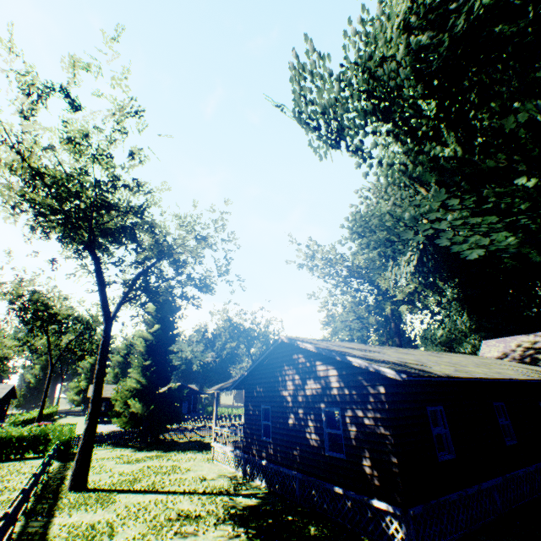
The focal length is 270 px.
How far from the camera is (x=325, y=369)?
36.7ft

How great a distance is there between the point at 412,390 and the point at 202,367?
65536 millimetres

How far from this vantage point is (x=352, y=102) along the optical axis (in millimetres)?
11641

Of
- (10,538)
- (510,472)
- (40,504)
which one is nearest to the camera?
(10,538)

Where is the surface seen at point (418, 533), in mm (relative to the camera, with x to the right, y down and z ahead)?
(4576, 8168, 8391)

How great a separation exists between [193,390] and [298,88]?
57.4m

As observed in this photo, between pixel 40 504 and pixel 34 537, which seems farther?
pixel 40 504

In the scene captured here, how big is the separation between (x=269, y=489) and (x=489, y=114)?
1727 centimetres

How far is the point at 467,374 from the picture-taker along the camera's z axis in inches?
378

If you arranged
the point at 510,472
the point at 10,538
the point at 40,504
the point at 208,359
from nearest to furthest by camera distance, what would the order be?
1. the point at 10,538
2. the point at 510,472
3. the point at 40,504
4. the point at 208,359

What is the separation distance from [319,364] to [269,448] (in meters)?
5.57

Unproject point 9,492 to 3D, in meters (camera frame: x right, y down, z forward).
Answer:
(-12.64, 10.75, 13.11)

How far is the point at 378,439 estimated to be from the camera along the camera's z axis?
857 cm

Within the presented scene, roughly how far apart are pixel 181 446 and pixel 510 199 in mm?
29184

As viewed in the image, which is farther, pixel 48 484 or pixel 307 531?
pixel 48 484

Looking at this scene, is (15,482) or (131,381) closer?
(15,482)

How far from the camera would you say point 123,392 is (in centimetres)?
2545

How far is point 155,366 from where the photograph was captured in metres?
28.0

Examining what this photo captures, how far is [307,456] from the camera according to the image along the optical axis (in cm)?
1105

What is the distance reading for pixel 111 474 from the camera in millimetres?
15828

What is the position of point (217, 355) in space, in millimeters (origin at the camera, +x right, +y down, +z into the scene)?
(-14832, 23849, 75938)

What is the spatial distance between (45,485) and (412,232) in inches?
864

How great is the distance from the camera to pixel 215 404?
20.1 meters
